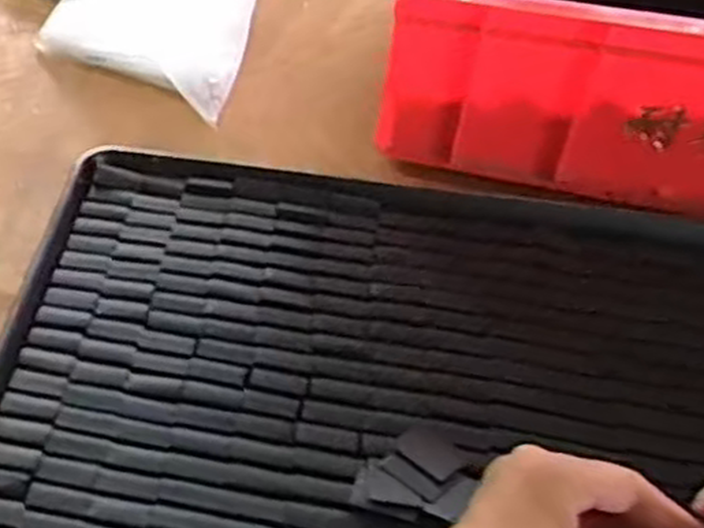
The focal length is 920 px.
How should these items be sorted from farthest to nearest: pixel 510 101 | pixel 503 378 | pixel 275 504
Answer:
pixel 510 101 > pixel 503 378 > pixel 275 504

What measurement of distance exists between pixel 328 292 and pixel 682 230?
23.5cm

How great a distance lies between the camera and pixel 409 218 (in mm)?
634

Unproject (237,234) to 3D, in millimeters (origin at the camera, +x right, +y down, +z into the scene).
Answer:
(-77, -20, 598)

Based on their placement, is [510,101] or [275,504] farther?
[510,101]

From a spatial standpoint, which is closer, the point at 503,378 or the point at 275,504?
the point at 275,504

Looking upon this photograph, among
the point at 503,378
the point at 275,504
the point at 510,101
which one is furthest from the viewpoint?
the point at 510,101

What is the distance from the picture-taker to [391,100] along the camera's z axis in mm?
655

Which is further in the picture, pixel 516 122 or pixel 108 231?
pixel 516 122

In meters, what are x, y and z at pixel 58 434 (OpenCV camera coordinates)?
(-0.160, 0.092, 0.490)

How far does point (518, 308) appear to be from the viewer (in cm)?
59.0

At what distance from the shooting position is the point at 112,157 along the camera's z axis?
0.629 meters

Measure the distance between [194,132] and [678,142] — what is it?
0.330 metres

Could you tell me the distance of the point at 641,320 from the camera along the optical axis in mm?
600

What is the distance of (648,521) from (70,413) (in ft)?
0.935

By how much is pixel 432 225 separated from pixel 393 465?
0.189 meters

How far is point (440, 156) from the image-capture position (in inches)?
26.48

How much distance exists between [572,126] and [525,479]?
30.4 cm

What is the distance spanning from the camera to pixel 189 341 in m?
0.537

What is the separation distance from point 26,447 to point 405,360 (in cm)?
21.8

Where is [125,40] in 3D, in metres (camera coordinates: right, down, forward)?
(-0.186, -0.183, 0.718)

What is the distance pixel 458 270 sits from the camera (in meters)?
0.605

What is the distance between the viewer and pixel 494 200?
65.4 cm
